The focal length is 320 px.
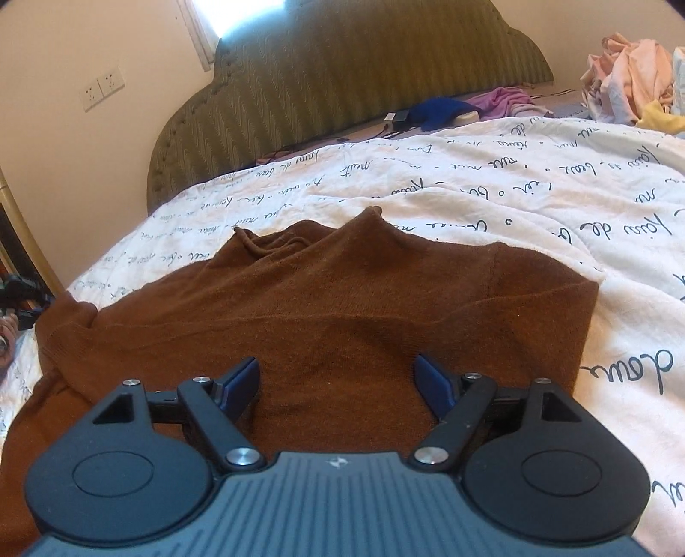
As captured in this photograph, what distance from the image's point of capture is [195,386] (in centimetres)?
8.8

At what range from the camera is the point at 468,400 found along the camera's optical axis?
0.078 metres

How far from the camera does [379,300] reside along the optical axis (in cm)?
19.2

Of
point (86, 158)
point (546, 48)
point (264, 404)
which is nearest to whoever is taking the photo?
point (264, 404)

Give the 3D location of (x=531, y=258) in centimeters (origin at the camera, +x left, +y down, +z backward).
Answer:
(-10.7, -1.5, -15.4)

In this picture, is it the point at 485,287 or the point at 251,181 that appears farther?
the point at 251,181

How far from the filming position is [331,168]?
1.315 ft

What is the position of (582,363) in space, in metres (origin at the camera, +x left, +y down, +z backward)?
(-0.108, 0.034, -0.108)

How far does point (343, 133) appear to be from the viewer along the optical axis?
102.7cm

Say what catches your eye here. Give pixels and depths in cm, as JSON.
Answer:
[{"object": "green headboard", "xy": [343, 82], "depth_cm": 98.6}, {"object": "white quilt", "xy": [535, 202], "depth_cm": 21.4}]

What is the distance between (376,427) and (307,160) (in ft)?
1.340

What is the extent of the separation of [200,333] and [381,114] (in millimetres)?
1137

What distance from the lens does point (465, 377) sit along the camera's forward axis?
0.096 metres

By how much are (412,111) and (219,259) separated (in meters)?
0.759

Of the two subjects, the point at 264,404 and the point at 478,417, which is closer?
the point at 478,417

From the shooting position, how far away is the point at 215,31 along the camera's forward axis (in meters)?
0.799

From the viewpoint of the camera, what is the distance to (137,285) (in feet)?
1.156

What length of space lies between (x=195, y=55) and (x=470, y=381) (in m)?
1.217
